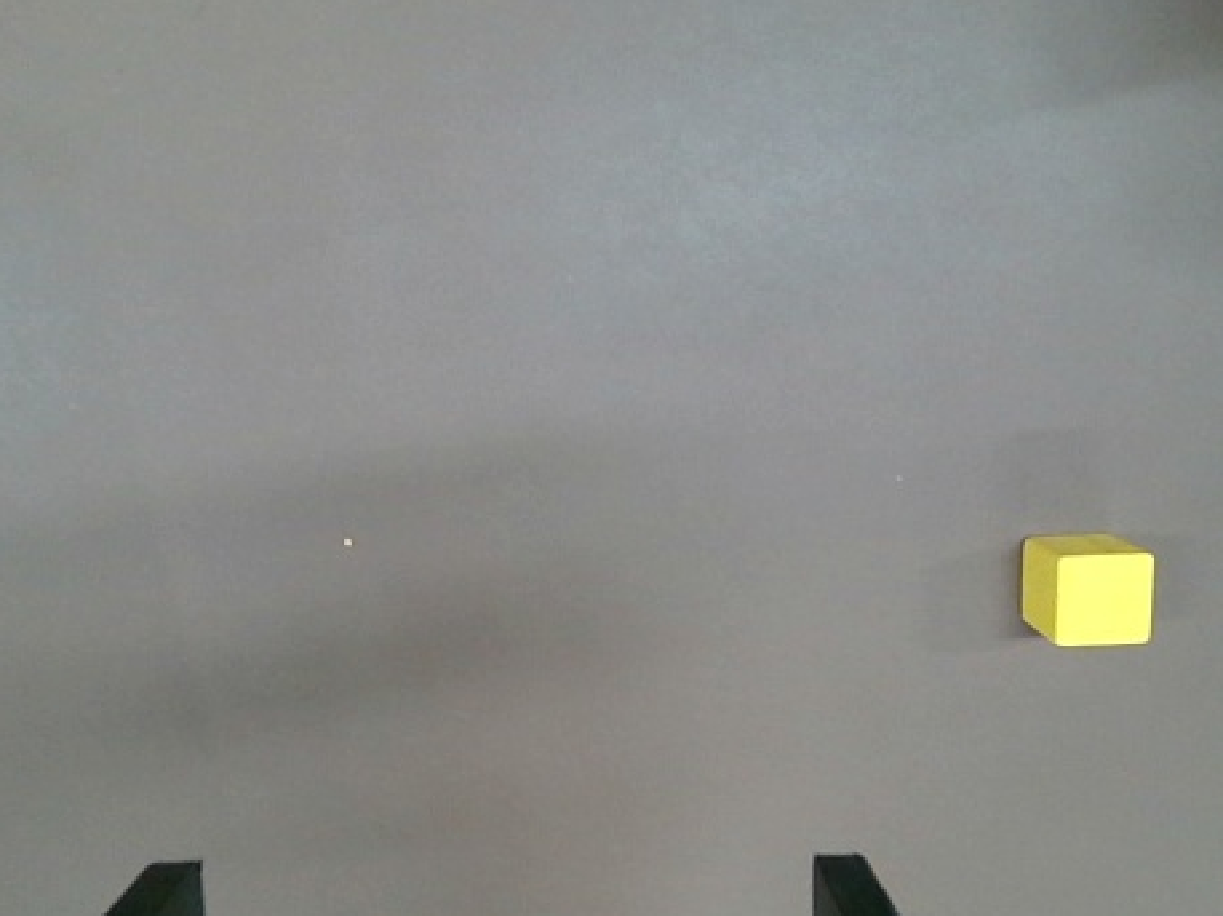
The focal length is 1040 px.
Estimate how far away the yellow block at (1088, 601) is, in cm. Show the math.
Actual span ≈ 6.1 cm
Edges: (1088, 535), (1088, 647)
Span in the image = 647 − 535 = 112 px
Depth = focal length × actual span / span in the image = 1040 × 6.1 / 112 = 56.6 cm
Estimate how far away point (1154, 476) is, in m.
0.574
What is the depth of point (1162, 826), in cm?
61.2
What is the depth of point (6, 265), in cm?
56.8
